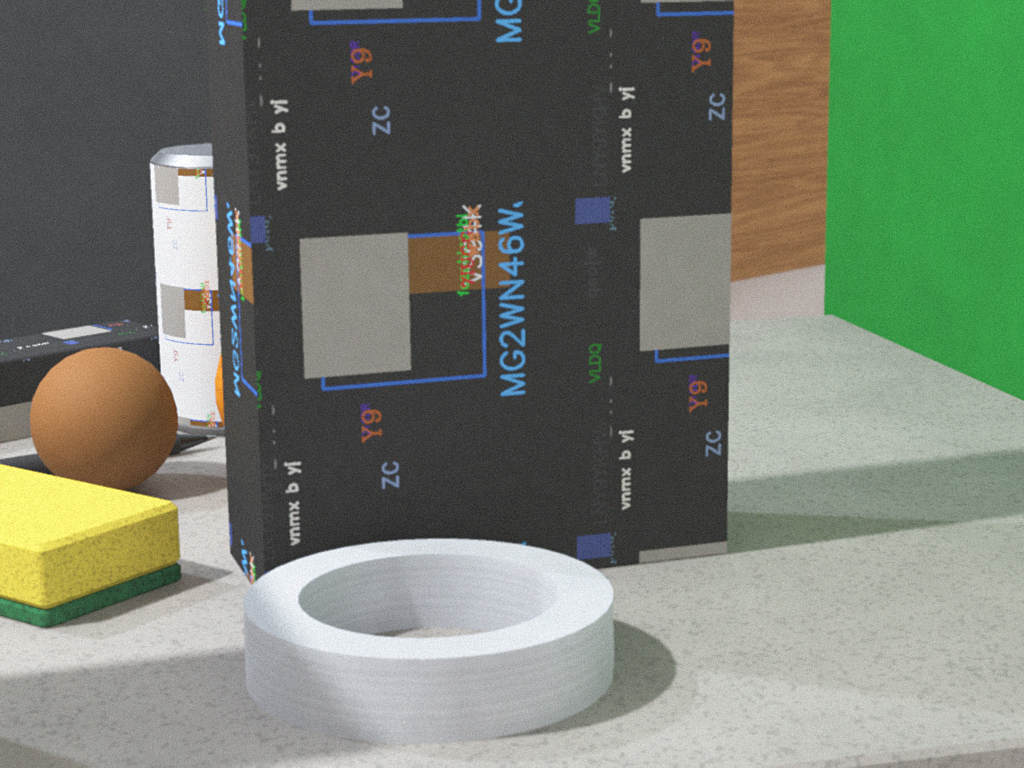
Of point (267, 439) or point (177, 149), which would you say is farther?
point (177, 149)

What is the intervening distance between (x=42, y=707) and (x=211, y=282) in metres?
0.316

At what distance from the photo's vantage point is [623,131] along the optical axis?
2.100 feet

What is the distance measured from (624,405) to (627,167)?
0.080 metres

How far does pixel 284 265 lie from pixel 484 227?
66mm

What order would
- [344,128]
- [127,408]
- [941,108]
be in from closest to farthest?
1. [344,128]
2. [127,408]
3. [941,108]

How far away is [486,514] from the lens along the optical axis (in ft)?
2.140

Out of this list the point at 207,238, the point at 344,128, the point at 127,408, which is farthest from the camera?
the point at 207,238

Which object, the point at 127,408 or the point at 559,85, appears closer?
the point at 559,85

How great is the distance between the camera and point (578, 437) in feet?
2.156

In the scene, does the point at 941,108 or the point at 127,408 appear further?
the point at 941,108

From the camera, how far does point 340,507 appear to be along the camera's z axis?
0.635 meters

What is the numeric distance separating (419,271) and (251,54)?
3.41 inches

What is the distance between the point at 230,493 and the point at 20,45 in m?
0.736

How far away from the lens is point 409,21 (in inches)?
24.01

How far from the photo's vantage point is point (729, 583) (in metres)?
0.654

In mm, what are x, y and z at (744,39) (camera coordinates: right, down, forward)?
(639, -947, 5411)

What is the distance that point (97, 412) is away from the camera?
0.740 metres

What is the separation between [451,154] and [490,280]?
0.141ft

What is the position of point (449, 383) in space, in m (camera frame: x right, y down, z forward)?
(-0.020, 0.000, 0.638)

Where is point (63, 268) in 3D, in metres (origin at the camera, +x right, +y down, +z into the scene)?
(-0.310, -0.080, 1.363)

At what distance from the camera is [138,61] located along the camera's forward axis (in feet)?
4.414

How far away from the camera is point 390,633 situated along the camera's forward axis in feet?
2.002
